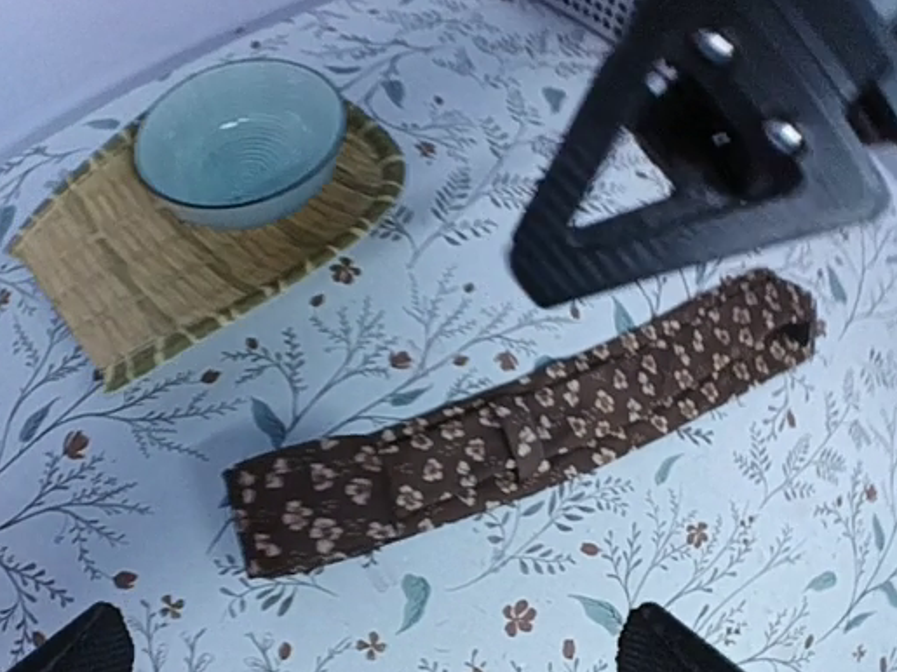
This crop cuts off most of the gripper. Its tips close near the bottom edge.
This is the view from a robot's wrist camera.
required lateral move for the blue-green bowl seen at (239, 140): Left
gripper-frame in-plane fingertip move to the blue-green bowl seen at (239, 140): Left by 3.1in, up by 2.1in
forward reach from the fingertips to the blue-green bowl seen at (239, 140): 11.1in
